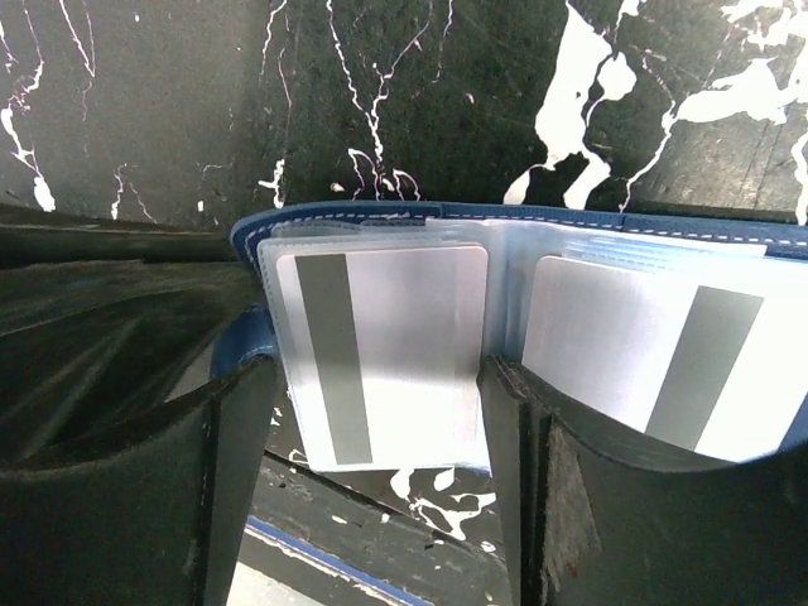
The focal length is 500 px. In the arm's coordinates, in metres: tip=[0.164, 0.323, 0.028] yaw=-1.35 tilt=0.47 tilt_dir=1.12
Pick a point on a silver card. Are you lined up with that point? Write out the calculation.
Silver card: at (392, 341)
Where the gripper would land: (377, 363)
Gap right in the image ≈ 0.005 m
Gap up in the image ≈ 0.011 m
Image right, in the arm's axes = (cos(yaw), sin(yaw)) = (cos(-1.35), sin(-1.35)) = (0.219, -0.976)
Image up, in the arm's axes = (-sin(yaw), cos(yaw)) = (0.976, 0.219)
Move = gap right × image right + gap up × image up = 0.005 × (0.219, -0.976) + 0.011 × (0.976, 0.219) = (0.012, -0.002) m
Target = tip + move = (0.164, 0.323) + (0.012, -0.002) = (0.176, 0.321) m
Distance to move = √(0.012² + (-0.002)²) = 0.012 m
Lined up (within 0.02 m)? 0.012 < 0.02, so yes
